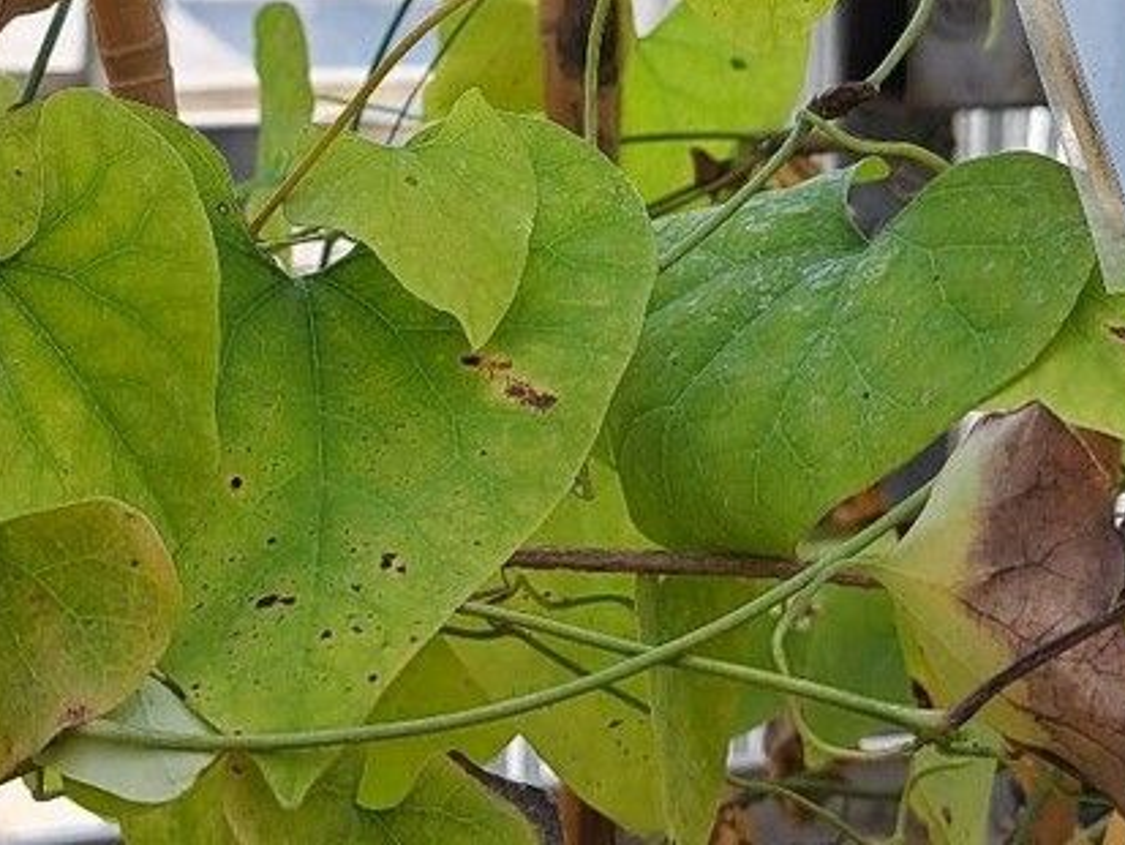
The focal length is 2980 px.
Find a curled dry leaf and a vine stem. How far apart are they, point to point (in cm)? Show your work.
Curled dry leaf: at (1022, 601), depth ~ 53.6 cm
Vine stem: at (540, 696), depth ~ 53.8 cm
Gap in the image plane ~ 8.8 cm
Depth gap = 53.8 - 53.6 = 0.2 cm
Straight-line distance = sqrt(gap in the image plane**2 + depth gap**2) = sqrt(8.8**2 + 0.2**2) = 8.8 cm
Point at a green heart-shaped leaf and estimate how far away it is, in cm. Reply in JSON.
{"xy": [393, 451], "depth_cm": 52.4}
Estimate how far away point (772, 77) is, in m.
0.823
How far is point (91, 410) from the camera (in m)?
0.512
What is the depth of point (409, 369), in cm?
53.6
